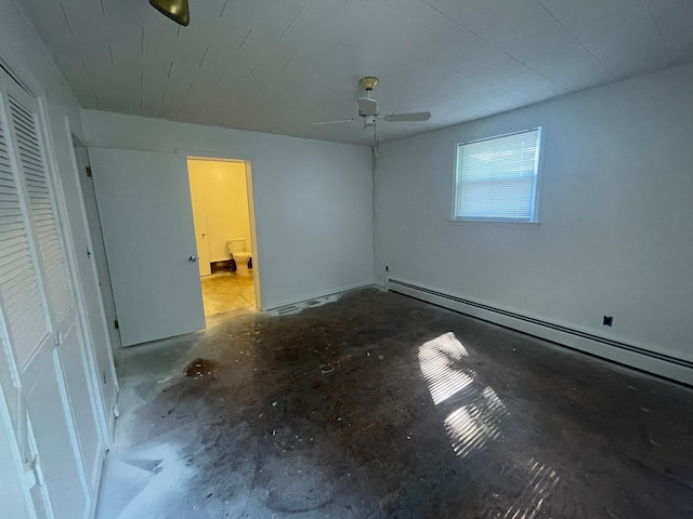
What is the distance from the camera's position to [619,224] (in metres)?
2.54

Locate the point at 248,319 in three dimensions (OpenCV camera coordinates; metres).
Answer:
(-1.31, 0.81, 3.85)

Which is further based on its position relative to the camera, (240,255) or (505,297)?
(240,255)

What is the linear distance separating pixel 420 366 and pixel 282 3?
275 centimetres

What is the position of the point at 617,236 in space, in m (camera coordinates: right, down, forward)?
(2.42, -0.21, 2.57)

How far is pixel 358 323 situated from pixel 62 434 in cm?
280

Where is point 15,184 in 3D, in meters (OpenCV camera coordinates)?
(-1.26, -0.29, 1.10)

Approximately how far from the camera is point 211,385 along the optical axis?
2459 millimetres

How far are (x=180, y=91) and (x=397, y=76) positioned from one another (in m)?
1.78

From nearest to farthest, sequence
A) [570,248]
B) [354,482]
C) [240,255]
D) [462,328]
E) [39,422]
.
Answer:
[39,422]
[354,482]
[570,248]
[462,328]
[240,255]

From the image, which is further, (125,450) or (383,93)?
(383,93)

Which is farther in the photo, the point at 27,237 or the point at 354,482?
the point at 354,482

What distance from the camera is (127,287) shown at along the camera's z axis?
10.1 ft

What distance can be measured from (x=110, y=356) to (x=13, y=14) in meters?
2.18

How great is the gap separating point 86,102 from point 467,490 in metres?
4.11

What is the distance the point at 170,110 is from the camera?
9.40 ft

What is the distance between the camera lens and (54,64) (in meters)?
1.86

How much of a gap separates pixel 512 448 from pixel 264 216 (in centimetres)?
353

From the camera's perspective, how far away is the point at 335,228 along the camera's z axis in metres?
4.71

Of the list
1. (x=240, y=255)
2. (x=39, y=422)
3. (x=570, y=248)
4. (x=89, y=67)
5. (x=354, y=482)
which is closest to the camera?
(x=39, y=422)

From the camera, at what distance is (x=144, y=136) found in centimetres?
307

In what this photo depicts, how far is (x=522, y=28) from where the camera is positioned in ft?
5.38

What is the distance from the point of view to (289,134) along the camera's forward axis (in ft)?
12.9
